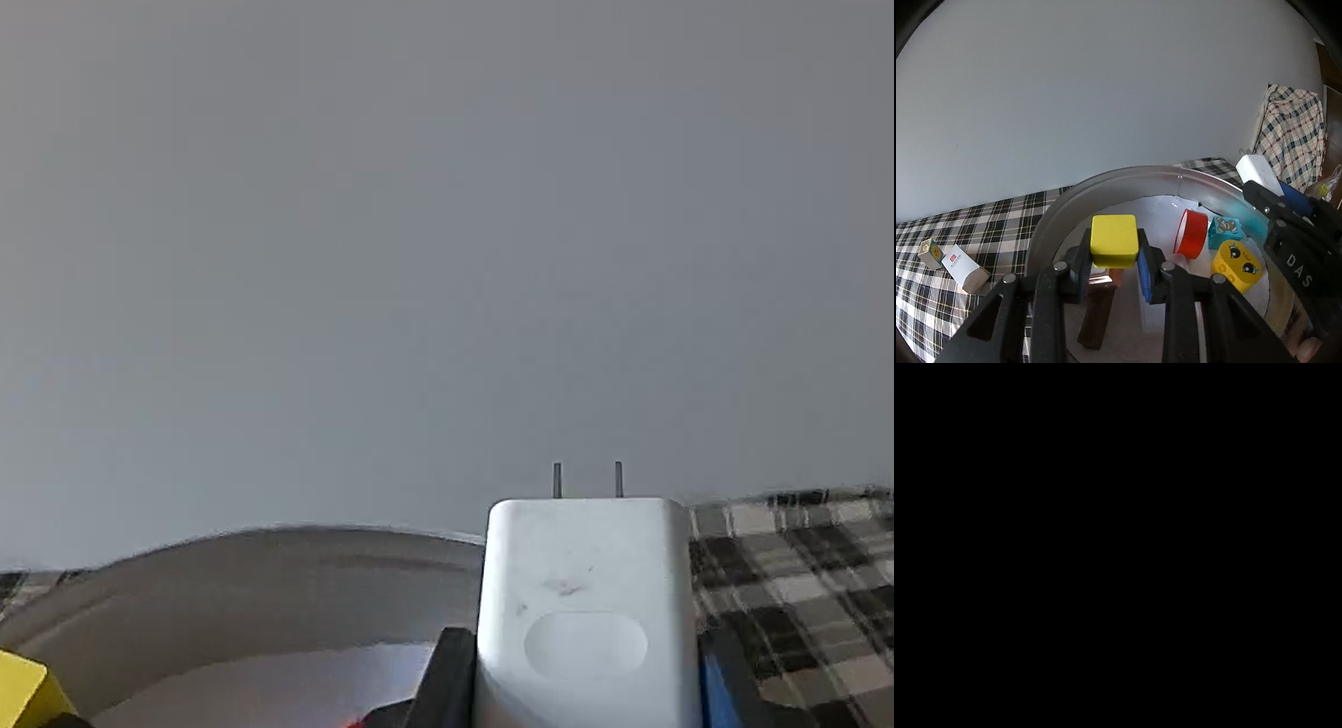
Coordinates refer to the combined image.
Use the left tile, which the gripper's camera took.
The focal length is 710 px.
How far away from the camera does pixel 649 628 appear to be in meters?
0.103

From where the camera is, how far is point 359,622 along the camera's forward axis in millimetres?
271

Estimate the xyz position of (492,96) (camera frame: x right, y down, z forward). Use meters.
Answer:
(0.017, -0.126, 0.314)

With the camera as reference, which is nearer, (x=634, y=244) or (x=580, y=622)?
(x=580, y=622)

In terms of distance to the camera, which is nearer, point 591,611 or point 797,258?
point 591,611

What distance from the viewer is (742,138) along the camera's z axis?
321 mm

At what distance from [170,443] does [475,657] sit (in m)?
0.288

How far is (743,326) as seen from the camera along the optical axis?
1.143 ft

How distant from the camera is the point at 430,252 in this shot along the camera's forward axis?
0.334 metres

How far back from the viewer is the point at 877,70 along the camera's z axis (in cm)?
31.0

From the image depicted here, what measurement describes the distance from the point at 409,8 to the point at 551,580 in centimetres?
28.0

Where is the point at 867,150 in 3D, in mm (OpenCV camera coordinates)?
(220, -125, 323)

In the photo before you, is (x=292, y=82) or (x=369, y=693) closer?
(x=369, y=693)

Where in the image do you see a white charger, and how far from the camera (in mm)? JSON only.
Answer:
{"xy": [584, 651], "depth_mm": 102}

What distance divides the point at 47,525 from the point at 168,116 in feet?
0.766

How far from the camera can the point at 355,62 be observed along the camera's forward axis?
30.8cm

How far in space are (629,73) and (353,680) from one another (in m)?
0.296

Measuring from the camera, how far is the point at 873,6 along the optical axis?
0.299 meters
